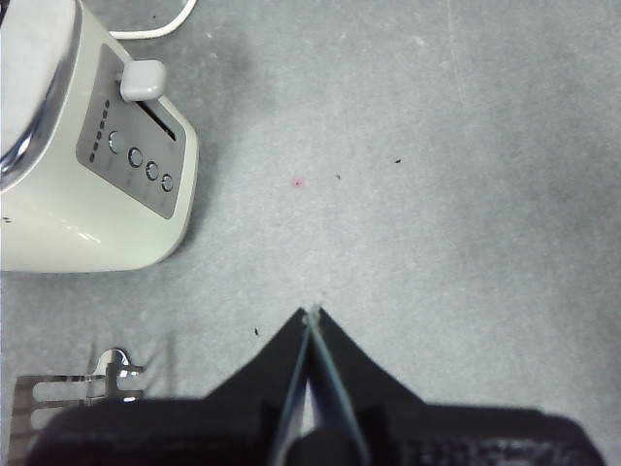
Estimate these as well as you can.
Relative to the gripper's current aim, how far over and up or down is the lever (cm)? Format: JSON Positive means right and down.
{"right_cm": -11.0, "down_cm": -6.1}
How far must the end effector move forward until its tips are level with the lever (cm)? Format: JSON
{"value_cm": 17.7}
